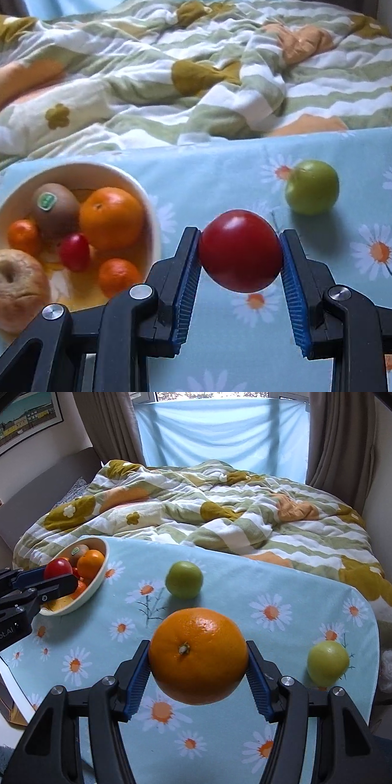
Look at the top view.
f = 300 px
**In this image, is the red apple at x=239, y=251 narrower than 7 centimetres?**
yes

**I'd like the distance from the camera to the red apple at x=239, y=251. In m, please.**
0.103 metres

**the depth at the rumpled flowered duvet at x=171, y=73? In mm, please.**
678 millimetres

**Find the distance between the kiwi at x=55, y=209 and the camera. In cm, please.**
23.4 centimetres

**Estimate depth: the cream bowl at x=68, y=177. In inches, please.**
10.9 inches

